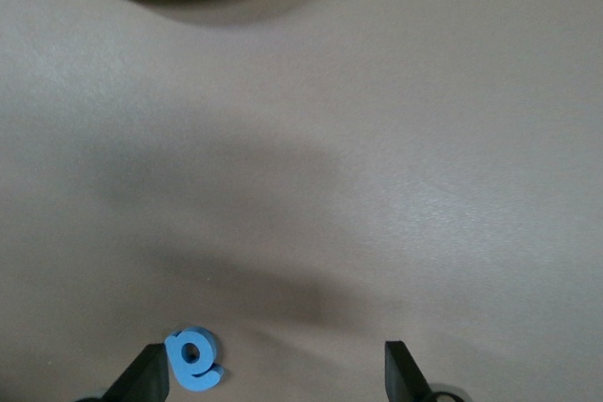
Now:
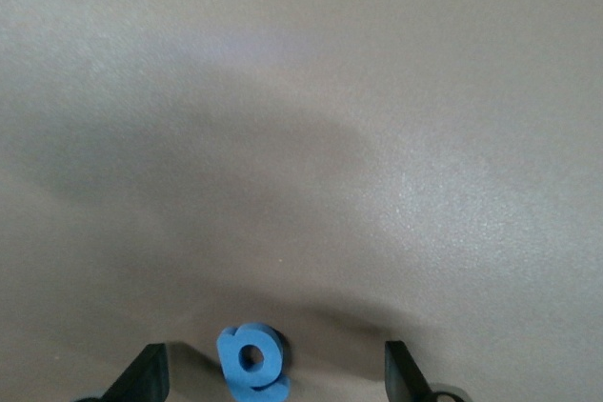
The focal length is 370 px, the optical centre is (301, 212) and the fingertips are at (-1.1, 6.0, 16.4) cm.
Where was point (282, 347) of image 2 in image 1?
[214, 344]
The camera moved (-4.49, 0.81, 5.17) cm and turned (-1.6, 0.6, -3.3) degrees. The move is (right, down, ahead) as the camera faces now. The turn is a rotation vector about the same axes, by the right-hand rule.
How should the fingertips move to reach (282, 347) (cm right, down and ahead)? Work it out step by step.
Match in image 1: (214, 344)
Lens distortion: small
Without the rotation = (214, 344) rotated by (1.6, -0.6, 3.3) degrees = (204, 328)
Shift in x = 204 - 282 = -78 px
Pixels from centre = 204 - 301 = -97 px
Depth = (focal length · move right - pixels from centre · move ahead) / shift = (370 · (-4.49) - (-97) · 5.17) / (-78) = (-1661.3 - (-501.49)) / (-78) = -1159.81 / (-78) = 14.9 cm
Right of the camera = (x - centre x) · depth / focal length = (282 - 301) · 14.9 / 370 = -0.8 cm
Down from the camera = (y - centre y) · depth / focal length = (347 - 212) · 14.9 / 370 = 5.4 cm
Offset = (right, down, depth) - fingertips = (-0.8, 5.4, 14.9) - (-1.1, 6.0, 16.4) = (0.3, -0.6, -1.5) cm
Between the fingers? yes
